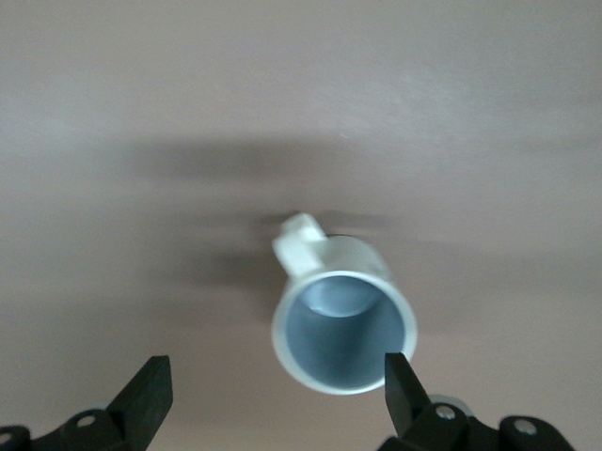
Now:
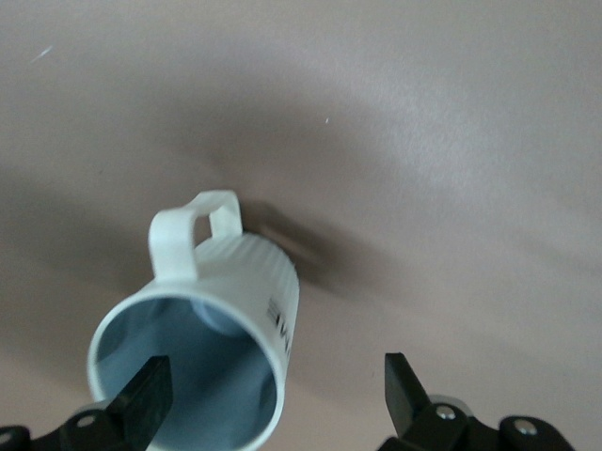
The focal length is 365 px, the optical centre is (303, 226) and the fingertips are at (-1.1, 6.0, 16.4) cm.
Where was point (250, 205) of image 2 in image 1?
[320, 217]
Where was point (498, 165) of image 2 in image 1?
[475, 106]
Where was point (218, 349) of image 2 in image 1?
[349, 325]
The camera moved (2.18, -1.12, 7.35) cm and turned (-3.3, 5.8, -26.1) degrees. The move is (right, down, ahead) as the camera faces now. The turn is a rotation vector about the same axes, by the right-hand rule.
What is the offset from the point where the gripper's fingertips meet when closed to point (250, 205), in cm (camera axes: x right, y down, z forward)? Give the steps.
In image 1: (320, 217)
Lens distortion: small
Without the rotation = (320, 217) rotated by (3.3, -5.8, 26.1) degrees = (291, 197)
Disparity in x = 291 - 250 = 41 px
Pixels from centre = 291 - 303 = -12 px
Depth = (focal length * move right - pixels from centre * move ahead) / disparity = (365 * 2.18 - (-12) * 7.35) / 41 = (795.7 - (-88.2)) / 41 = 883.9 / 41 = 21.6 cm
Right of the camera = (x - centre x) * depth / focal length = (250 - 303) * 21.6 / 365 = -3.1 cm
Down from the camera = (y - centre y) * depth / focal length = (205 - 226) * 21.6 / 365 = -1.2 cm
Offset = (right, down, depth) - fingertips = (-3.1, -1.2, 21.6) - (-1.1, 6.0, 16.4) = (-2.0, -7.2, 5.2) cm
Between the fingers? no
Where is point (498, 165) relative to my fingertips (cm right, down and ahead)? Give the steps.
In image 1: (475, 106)
Lens distortion: small, but the parallax is too slight for a reliable depth
Depth by eye: about 20.2 cm
Right of the camera = (x - centre x) * depth / focal length = (498 - 303) * 20.2 / 365 = 10.8 cm
Down from the camera = (y - centre y) * depth / focal length = (165 - 226) * 20.2 / 365 = -3.4 cm
Offset = (right, down, depth) - fingertips = (10.8, -3.4, 20.2) - (-1.1, 6.0, 16.4) = (11.9, -9.4, 3.8) cm
Between the fingers? no
